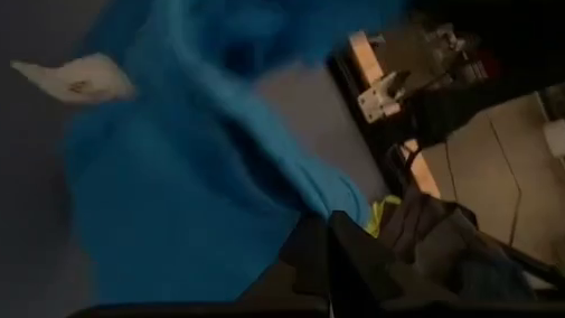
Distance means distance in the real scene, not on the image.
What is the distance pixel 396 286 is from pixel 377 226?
0.531 metres

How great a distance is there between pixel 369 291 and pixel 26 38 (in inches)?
14.52

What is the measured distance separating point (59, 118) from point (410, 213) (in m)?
0.468

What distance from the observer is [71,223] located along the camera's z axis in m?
0.303

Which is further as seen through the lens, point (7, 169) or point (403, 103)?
point (403, 103)

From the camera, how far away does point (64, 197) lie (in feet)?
1.000

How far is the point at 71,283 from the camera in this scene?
29.1cm

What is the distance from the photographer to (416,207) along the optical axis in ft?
1.832

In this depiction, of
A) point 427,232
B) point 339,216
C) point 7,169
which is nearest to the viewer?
point 339,216

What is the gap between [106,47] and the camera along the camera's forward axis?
36.5 centimetres

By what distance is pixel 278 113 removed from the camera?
513 millimetres

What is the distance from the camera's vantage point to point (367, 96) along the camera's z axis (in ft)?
2.144

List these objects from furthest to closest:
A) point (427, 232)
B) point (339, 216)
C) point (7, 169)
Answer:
point (427, 232) → point (7, 169) → point (339, 216)

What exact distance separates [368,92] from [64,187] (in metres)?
0.510

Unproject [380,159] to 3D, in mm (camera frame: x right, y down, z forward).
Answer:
(182, 1, 662)

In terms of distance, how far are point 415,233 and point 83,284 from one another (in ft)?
1.375

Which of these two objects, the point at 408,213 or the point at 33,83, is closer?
the point at 33,83

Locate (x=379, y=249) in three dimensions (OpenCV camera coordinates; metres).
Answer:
(0.021, 0.020, 0.077)

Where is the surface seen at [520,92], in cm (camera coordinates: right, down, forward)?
(33.2, -9.3, 48.7)

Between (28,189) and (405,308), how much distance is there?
321mm

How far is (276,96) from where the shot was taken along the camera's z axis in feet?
1.710

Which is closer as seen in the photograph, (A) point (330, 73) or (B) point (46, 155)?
(B) point (46, 155)

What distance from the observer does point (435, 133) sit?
552 mm
